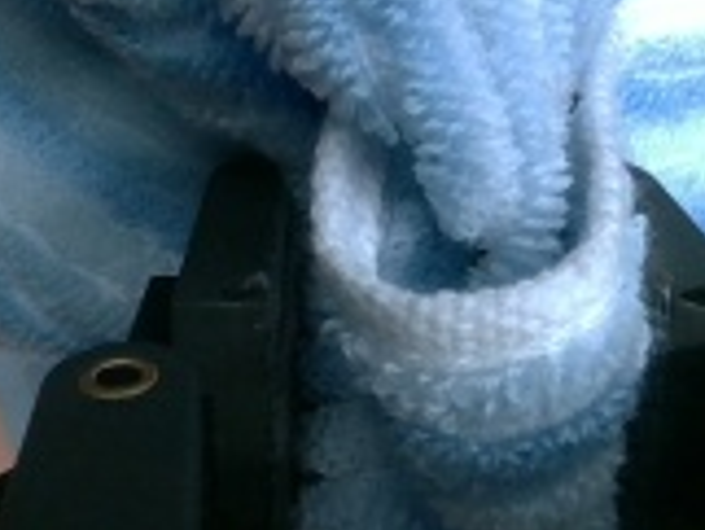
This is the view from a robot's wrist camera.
<question>Give a pixel on the towel, and its distance along the optical axis in mm.</question>
<answer>(466, 278), 86 mm</answer>
<question>What's the distance from my viewpoint to pixel (107, 440)?</question>
<answer>~67 mm</answer>
